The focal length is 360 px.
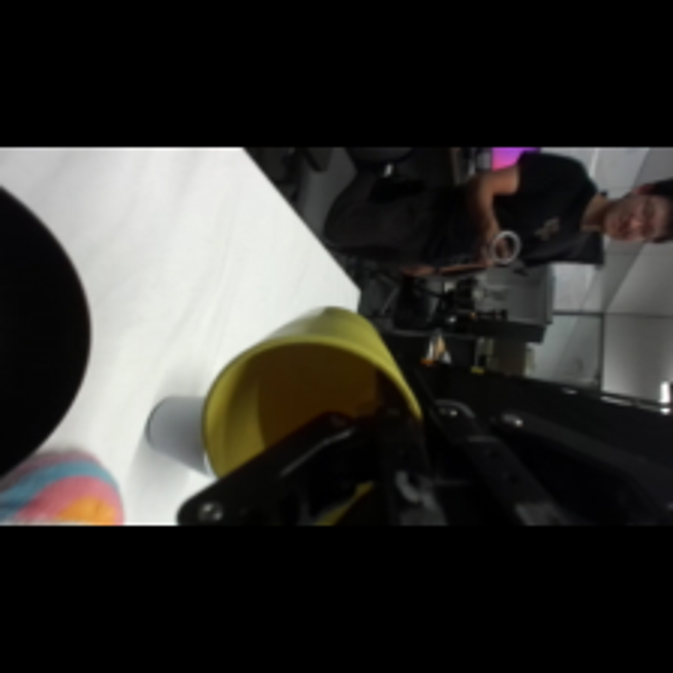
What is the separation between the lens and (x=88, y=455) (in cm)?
28.6

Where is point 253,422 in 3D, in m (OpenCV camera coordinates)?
(-0.039, 0.037, 0.167)

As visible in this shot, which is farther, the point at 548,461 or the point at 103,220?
the point at 103,220

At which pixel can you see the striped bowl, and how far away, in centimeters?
(61, 488), 23.8 centimeters

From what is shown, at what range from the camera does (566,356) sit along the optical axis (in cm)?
339.3

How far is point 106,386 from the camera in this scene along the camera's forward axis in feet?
0.979

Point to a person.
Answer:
[542, 202]

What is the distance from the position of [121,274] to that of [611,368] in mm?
4013

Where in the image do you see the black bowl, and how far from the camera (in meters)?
[37,362], 0.219 meters

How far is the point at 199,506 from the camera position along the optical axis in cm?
8.1

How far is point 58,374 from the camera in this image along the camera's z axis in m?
0.217

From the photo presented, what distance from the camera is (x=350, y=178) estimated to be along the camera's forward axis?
1.314m

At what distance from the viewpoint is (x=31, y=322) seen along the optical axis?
0.221m

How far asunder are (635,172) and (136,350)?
3084 millimetres

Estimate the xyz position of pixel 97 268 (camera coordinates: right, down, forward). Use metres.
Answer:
(-0.190, -0.057, 0.287)

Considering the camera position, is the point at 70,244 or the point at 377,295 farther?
the point at 377,295

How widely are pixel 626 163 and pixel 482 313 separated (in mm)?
1282

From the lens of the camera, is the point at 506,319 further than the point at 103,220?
Yes

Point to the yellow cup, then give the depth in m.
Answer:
(301,398), 0.190 m

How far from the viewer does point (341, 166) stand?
124.3 cm

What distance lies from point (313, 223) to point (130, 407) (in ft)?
3.031
